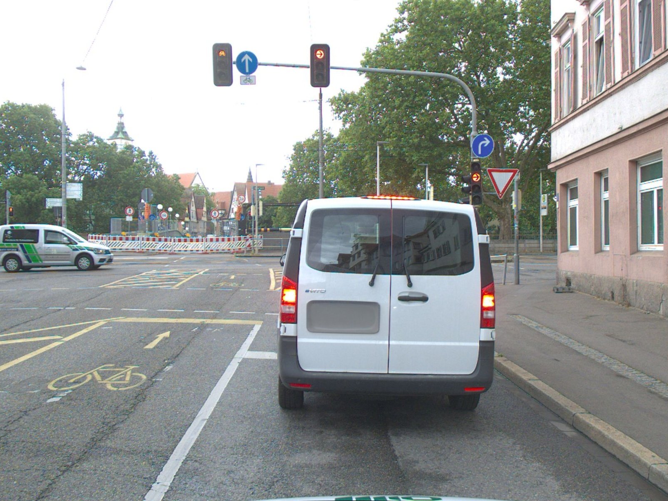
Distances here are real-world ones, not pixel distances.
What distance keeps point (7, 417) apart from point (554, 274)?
13571mm

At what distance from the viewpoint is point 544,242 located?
62.2 ft

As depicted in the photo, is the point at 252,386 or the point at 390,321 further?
the point at 252,386

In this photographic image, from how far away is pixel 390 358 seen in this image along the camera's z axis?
5122 mm

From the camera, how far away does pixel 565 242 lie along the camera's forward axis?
15.9m

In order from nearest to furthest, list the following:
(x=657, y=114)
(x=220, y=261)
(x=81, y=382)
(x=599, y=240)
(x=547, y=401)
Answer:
1. (x=547, y=401)
2. (x=81, y=382)
3. (x=657, y=114)
4. (x=599, y=240)
5. (x=220, y=261)

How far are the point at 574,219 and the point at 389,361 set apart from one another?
41.9ft

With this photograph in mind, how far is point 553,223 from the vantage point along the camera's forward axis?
54.6 ft

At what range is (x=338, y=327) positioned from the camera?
512 centimetres

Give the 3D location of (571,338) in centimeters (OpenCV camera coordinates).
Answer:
(387, 137, 1087)

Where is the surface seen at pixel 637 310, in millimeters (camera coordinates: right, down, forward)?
(5903, 1120, 12947)

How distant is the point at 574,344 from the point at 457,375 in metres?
5.85

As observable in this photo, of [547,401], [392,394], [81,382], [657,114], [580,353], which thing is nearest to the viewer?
[392,394]

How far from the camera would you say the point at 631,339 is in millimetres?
10642

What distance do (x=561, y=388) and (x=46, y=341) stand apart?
7.40 metres

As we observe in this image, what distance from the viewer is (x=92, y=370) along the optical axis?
8024 millimetres

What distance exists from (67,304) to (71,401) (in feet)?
30.3

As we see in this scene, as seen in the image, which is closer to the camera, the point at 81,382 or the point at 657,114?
the point at 81,382

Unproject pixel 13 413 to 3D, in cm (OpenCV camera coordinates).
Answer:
(-286, 139, 611)

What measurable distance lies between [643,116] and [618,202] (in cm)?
195

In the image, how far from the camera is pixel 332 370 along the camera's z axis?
5.13m

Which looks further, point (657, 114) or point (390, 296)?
point (657, 114)

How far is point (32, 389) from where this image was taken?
7.07 metres
